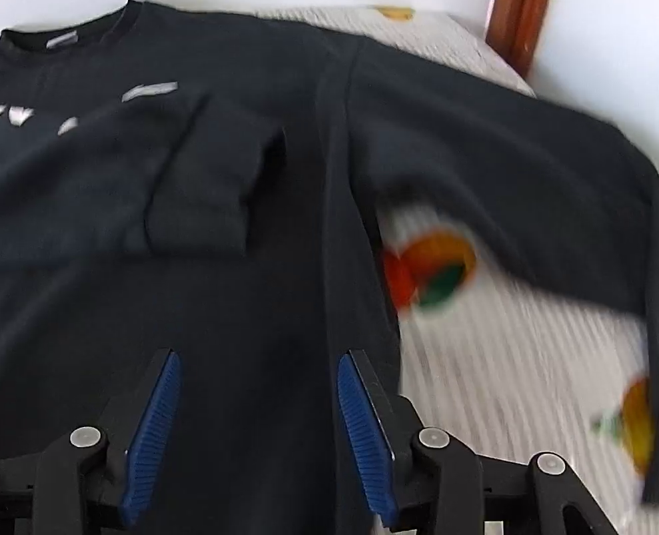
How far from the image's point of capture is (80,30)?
1.095ft

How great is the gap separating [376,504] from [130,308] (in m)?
0.14

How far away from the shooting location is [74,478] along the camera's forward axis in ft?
0.19

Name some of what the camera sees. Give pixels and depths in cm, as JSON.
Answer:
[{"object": "black long-sleeved sweatshirt", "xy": [51, 268], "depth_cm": 17.5}]

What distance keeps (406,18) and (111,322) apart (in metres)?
0.45

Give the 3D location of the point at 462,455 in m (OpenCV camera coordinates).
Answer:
(0.029, 0.038, 0.076)

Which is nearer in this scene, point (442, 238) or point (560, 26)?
point (442, 238)

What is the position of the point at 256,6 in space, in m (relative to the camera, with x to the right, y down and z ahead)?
(-0.072, -0.296, 0.396)

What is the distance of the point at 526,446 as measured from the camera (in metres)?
0.17

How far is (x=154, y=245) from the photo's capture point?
0.610 ft

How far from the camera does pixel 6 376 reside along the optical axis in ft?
0.44

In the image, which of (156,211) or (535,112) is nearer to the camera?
(156,211)

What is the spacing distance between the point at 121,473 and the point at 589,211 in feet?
0.93

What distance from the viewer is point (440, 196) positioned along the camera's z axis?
0.22 meters

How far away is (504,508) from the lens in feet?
0.23

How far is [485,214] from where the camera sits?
0.21 meters

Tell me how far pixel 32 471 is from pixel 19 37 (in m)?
0.48

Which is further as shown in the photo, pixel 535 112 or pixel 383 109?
pixel 535 112
